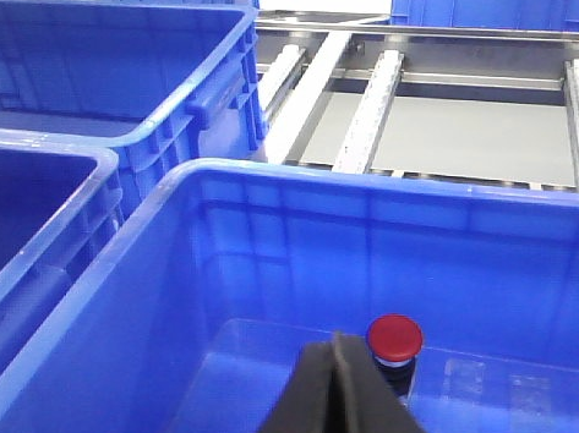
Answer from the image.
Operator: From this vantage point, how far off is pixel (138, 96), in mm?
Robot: About 832 millimeters
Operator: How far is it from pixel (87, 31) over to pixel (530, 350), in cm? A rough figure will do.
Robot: About 66 centimeters
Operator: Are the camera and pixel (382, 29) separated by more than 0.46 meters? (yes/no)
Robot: Yes
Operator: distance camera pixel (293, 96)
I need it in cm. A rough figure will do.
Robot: About 89 centimeters
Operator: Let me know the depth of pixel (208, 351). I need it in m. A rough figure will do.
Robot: About 0.51 meters
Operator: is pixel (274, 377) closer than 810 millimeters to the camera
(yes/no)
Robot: Yes
